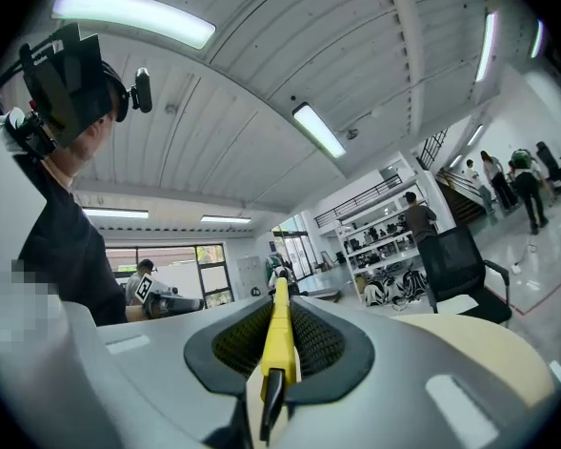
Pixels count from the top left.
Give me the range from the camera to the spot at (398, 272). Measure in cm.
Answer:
The spot at (398, 272) sits about 230.3 cm away.
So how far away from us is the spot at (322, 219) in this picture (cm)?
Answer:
668.4 cm or so.
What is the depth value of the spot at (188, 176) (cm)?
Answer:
The depth is 202.1 cm.
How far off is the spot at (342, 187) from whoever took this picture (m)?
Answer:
Approximately 3.489 m.
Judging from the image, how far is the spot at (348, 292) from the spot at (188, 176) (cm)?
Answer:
The distance is about 424.7 cm.
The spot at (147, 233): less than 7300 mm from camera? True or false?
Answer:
True.
